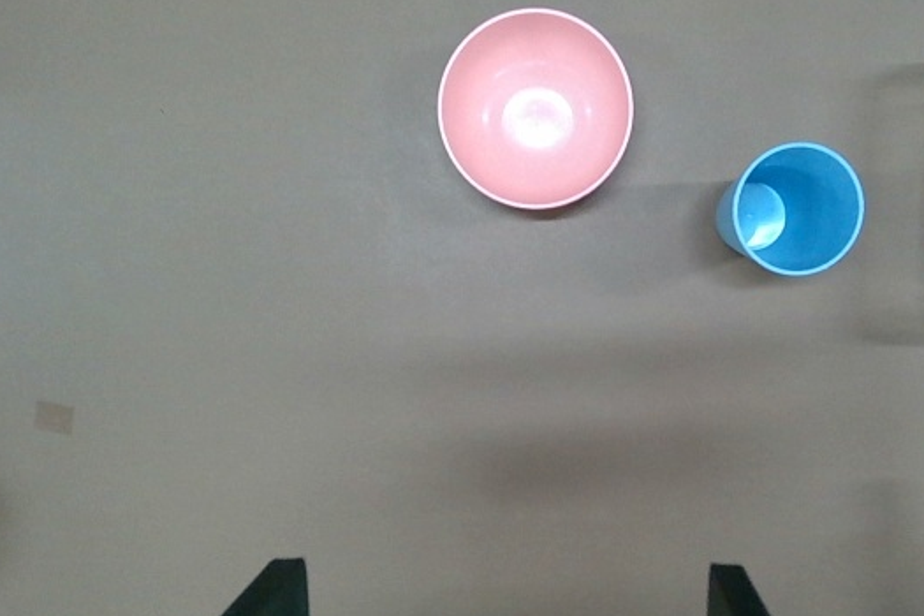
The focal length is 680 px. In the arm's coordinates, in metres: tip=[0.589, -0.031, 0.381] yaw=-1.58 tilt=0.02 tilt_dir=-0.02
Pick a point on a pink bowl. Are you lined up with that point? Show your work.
Pink bowl: at (537, 90)
Spot straight below the gripper: (540, 361)
Offset right in the image ≈ 0.001 m
Offset up in the image ≈ 0.206 m
Image right, in the arm's axes = (cos(yaw), sin(yaw)) = (cos(-1.58), sin(-1.58)) = (-0.009, -1.000)
Image up, in the arm's axes = (-sin(yaw), cos(yaw)) = (1.000, -0.009)
Move = offset right × image right + offset up × image up = 0.001 × (-0.009, -1.000) + 0.206 × (1.000, -0.009) = (0.206, -0.003) m
Goal = tip + move = (0.589, -0.031) + (0.206, -0.003) = (0.795, -0.034) m
Length of the move = √(0.206² + (-0.003)²) = 0.206 m
Lined up (within 0.02 m)? 0.206 ≥ 0.02, so no
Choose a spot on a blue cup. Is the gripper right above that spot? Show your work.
Blue cup: at (791, 213)
Spot straight below the gripper: (540, 361)
Offset right in the image ≈ 0.193 m
Offset up in the image ≈ 0.114 m
Image right, in the arm's axes = (cos(yaw), sin(yaw)) = (cos(-1.58), sin(-1.58)) = (-0.009, -1.000)
Image up, in the arm's axes = (-sin(yaw), cos(yaw)) = (1.000, -0.009)
Move = offset right × image right + offset up × image up = 0.193 × (-0.009, -1.000) + 0.114 × (1.000, -0.009) = (0.112, -0.194) m
Goal = tip + move = (0.589, -0.031) + (0.112, -0.194) = (0.701, -0.225) m
Length of the move = √(0.112² + (-0.194)²) = 0.224 m
Lined up (within 0.02 m)? 0.224 ≥ 0.02, so no
